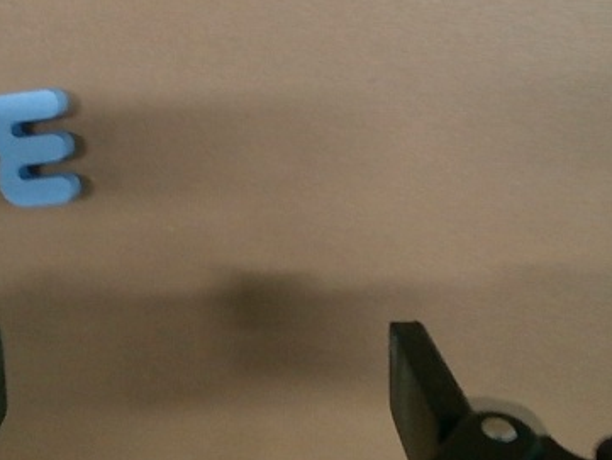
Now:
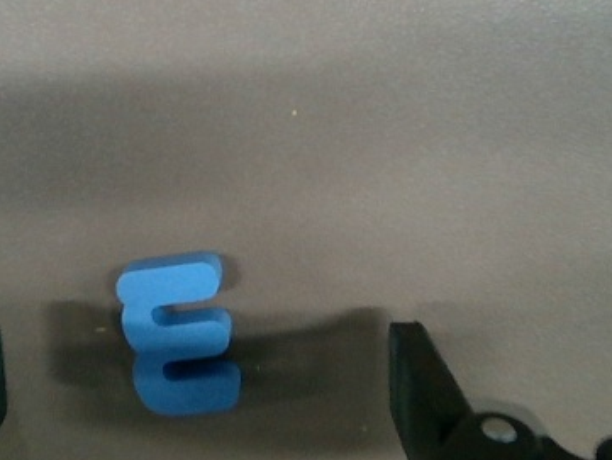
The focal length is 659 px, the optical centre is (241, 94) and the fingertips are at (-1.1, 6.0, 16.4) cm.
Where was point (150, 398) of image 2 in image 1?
[6, 190]
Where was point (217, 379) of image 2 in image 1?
[56, 177]
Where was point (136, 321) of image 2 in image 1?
out of view
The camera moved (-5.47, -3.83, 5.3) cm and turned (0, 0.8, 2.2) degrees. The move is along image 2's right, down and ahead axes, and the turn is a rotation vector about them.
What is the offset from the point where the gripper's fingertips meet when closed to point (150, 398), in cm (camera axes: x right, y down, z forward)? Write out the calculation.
In image 1: (6, 190)
Lens distortion: small
With the camera's turn undone = (6, 190) rotated by (0, -0.8, -2.2) degrees = (-1, 200)
Disparity in y = 200 - 398 = -198 px
Pixels from centre = 200 - 94 = 106 px
Depth = (focal length * move down - pixels from centre * move ahead) / disparity = (659 * (-3.83) - 106 * 5.3) / (-198) = (-2523.97 - 561.8) / (-198) = -3085.77 / (-198) = 15.6 cm
Right of the camera = (x - centre x) * depth / focal length = (150 - 241) * 15.6 / 659 = -2.2 cm
Down from the camera = (y - centre y) * depth / focal length = (398 - 94) * 15.6 / 659 = 7.2 cm
Offset = (right, down, depth) - fingertips = (-2.2, 7.2, 15.6) - (-1.1, 6.0, 16.4) = (-1.1, 1.2, -0.8) cm
Would the fingertips close on that exact spot? maybe
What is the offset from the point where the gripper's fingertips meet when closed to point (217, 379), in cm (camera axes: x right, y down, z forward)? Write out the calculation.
In image 1: (56, 177)
Lens distortion: small
With the camera's turn undone = (56, 177) rotated by (0, -0.8, -2.2) degrees = (49, 185)
Disparity in y = 185 - 379 = -194 px
Pixels from centre = 185 - 94 = 91 px
Depth = (focal length * move down - pixels from centre * move ahead) / disparity = (659 * (-3.83) - 91 * 5.3) / (-194) = (-2523.97 - 482.3) / (-194) = -3006.27 / (-194) = 15.5 cm
Right of the camera = (x - centre x) * depth / focal length = (217 - 241) * 15.5 / 659 = -0.6 cm
Down from the camera = (y - centre y) * depth / focal length = (379 - 94) * 15.5 / 659 = 6.7 cm
Offset = (right, down, depth) - fingertips = (-0.6, 6.7, 15.5) - (-1.1, 6.0, 16.4) = (0.5, 0.7, -0.9) cm
Would the fingertips close on that exact spot? yes
